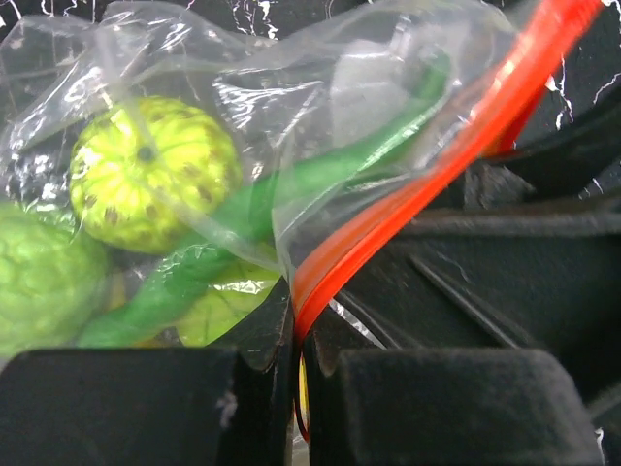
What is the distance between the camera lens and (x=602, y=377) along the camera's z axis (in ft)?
0.271

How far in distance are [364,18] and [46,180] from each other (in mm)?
204

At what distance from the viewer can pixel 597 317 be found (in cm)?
8.8

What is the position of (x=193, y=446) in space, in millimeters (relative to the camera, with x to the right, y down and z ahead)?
(-8, 16, 29)

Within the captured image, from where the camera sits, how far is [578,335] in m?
0.090

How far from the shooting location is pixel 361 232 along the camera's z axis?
0.321ft

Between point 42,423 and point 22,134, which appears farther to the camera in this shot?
point 22,134

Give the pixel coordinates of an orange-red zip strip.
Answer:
[437, 165]

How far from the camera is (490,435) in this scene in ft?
0.095

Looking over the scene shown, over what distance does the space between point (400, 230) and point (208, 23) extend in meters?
0.197

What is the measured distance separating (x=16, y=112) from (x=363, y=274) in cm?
21.7

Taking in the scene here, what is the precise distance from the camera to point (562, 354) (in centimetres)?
9.2

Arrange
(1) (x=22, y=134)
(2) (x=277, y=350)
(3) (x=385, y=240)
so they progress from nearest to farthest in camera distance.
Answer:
(2) (x=277, y=350), (3) (x=385, y=240), (1) (x=22, y=134)

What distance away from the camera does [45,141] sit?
7.84 inches

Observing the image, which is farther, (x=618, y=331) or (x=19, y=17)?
(x=19, y=17)

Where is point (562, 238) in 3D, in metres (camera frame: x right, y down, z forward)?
(0.060, 0.001, 0.087)

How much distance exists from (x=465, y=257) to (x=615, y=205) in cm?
3.2

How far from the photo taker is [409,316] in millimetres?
102
